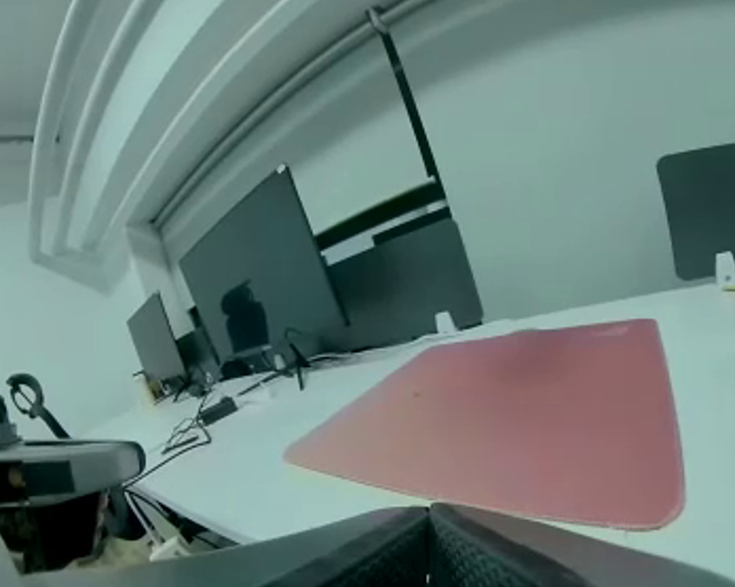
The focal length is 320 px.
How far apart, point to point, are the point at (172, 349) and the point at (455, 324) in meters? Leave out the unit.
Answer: 1.209
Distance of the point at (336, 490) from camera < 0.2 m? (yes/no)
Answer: No.
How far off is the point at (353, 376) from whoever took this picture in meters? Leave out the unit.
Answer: 0.675
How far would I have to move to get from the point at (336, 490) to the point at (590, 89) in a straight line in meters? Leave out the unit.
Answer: 1.031
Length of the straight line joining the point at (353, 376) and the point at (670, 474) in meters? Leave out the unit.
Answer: 0.595
